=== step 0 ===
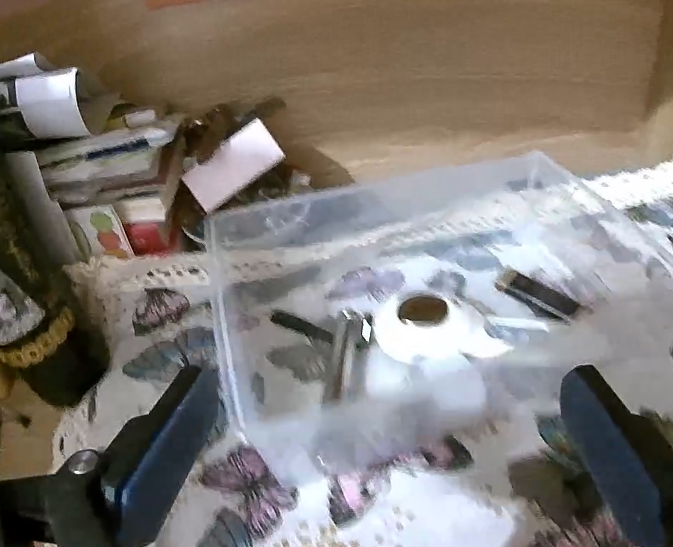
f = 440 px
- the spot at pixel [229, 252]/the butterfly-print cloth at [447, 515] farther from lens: The spot at pixel [229, 252].
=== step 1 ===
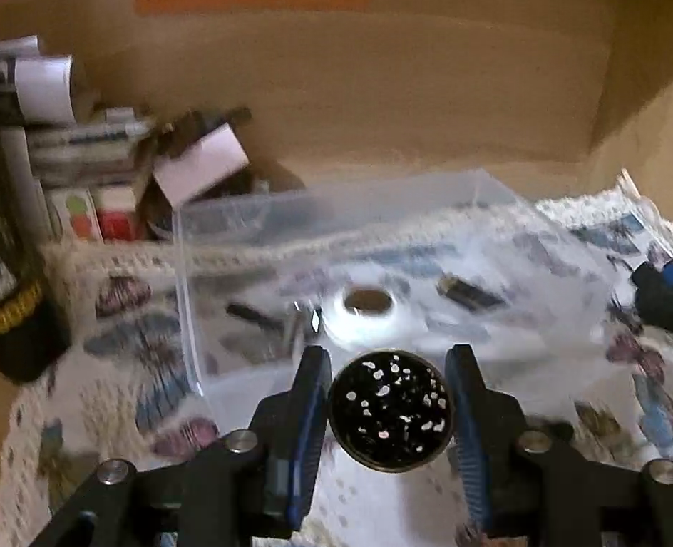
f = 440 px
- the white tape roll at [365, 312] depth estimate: 0.26 meters.
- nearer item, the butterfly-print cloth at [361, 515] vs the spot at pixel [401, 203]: The butterfly-print cloth at [361, 515].
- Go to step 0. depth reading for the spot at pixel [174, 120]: 0.29 meters.
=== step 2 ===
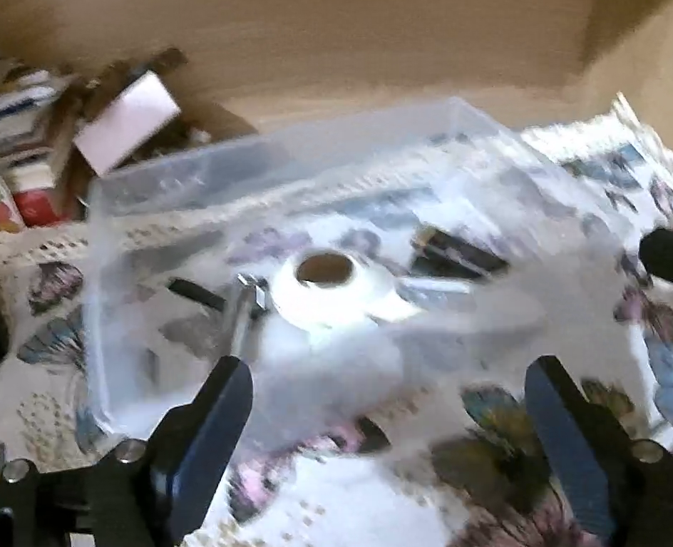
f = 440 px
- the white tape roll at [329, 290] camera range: 0.21 meters.
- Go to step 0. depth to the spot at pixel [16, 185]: 0.21 meters.
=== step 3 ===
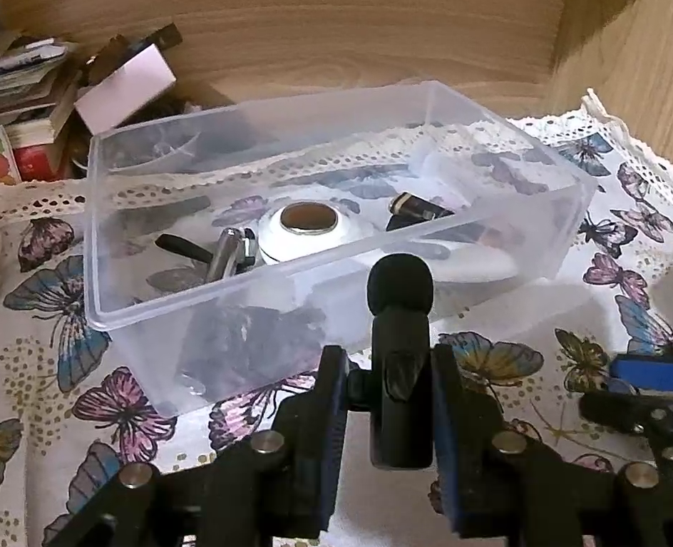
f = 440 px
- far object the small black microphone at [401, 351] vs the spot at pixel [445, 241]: The spot at pixel [445, 241].
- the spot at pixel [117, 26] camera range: 0.29 meters.
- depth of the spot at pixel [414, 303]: 0.12 meters.
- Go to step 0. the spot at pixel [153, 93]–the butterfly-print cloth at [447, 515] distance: 0.37 meters.
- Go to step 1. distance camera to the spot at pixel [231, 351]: 0.28 meters.
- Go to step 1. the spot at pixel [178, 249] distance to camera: 0.25 meters.
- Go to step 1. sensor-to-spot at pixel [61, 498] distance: 0.18 meters.
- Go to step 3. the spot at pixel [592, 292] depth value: 0.25 meters.
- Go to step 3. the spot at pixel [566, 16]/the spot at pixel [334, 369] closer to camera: The spot at pixel [334, 369].
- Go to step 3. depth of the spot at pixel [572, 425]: 0.18 meters.
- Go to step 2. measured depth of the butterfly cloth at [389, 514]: 0.17 meters.
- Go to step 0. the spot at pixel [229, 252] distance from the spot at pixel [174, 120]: 0.10 meters.
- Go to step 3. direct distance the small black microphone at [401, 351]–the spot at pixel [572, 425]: 0.14 meters.
